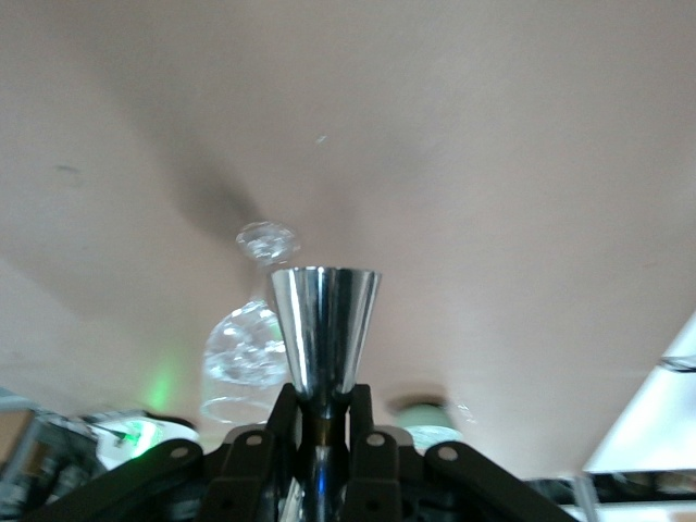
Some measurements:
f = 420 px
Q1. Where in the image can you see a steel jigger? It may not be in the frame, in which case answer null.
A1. 324,332

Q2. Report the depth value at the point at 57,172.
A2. About 40.3 cm

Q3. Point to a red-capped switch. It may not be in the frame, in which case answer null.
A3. null

